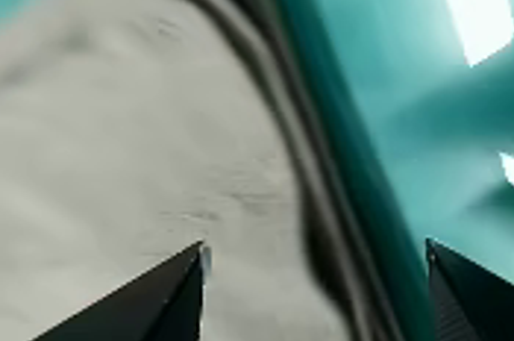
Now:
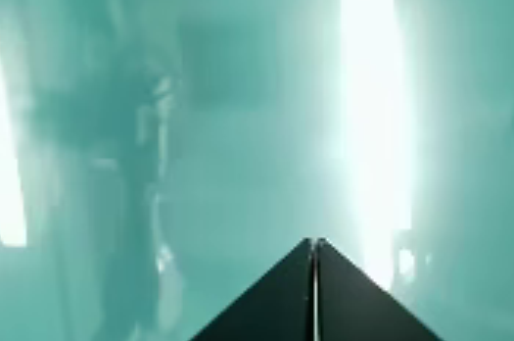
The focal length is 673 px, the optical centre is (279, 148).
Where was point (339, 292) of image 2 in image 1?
on the gripper
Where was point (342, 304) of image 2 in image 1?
on the gripper
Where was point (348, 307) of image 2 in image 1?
on the gripper
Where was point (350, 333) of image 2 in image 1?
on the gripper
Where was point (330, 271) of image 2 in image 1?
on the gripper
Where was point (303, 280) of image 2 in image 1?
on the gripper
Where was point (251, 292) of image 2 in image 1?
on the gripper
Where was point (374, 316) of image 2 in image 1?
on the gripper
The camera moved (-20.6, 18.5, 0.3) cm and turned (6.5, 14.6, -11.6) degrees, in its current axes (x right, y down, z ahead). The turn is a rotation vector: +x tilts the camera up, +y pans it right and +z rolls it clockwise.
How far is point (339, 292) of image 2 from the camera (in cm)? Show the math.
Same point in image 1: it moves with the camera, so can't triangulate
Depth by eye ≈ 13.0 cm
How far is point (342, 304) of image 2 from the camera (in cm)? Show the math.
Same point in image 1: it moves with the camera, so can't triangulate
Depth by eye ≈ 12.4 cm
